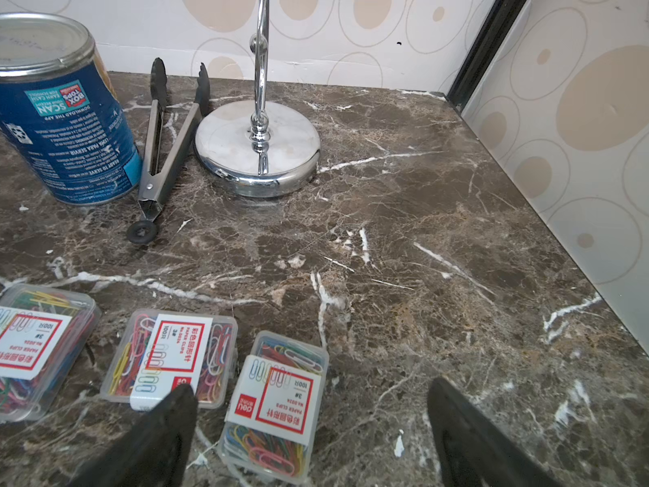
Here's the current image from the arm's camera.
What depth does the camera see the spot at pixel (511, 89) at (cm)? 46.0 centimetres
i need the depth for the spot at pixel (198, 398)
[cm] 15.8 centimetres
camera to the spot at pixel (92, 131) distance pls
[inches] 8.0 inches
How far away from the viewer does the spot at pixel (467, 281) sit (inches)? 10.7 inches
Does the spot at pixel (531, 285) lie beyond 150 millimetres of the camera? yes
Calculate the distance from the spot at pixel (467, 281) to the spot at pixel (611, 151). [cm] 25.7 centimetres
